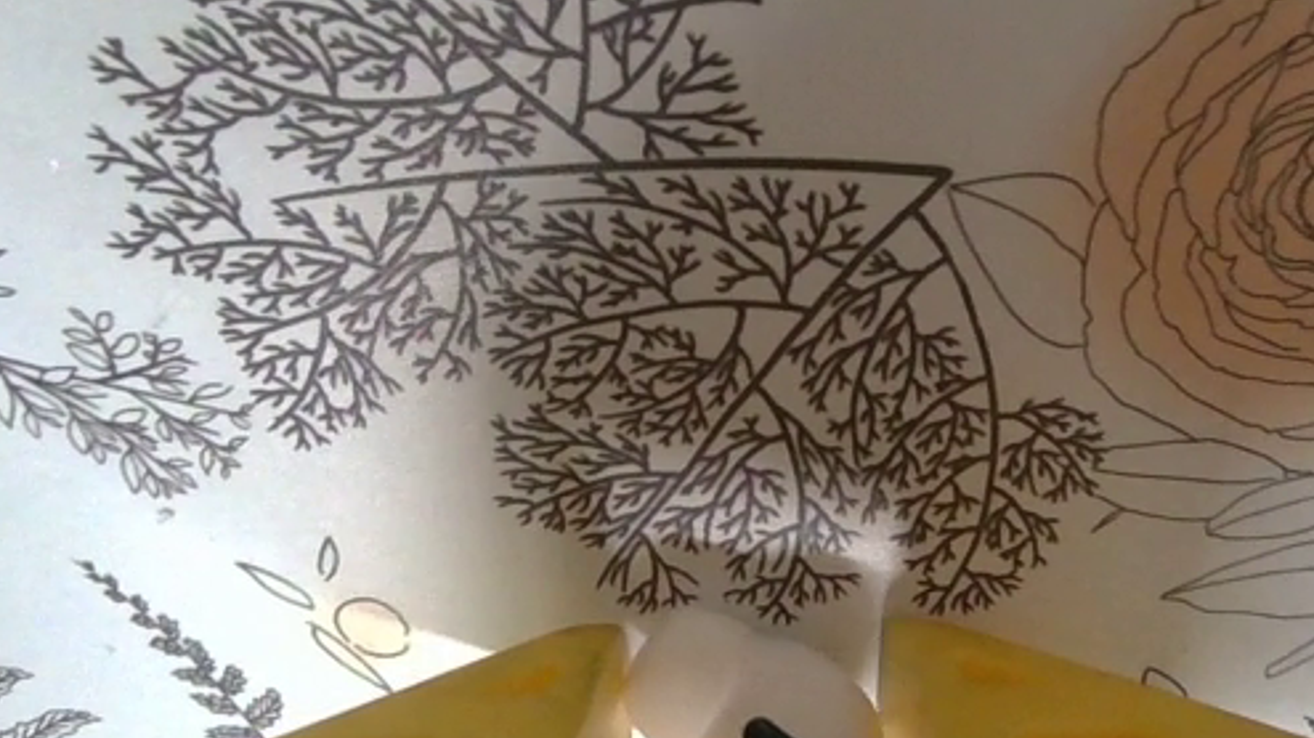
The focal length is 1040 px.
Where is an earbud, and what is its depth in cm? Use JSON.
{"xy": [773, 731], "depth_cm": 8.3}
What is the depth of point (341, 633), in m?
0.098
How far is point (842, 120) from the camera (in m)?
0.072
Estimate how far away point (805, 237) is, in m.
0.076
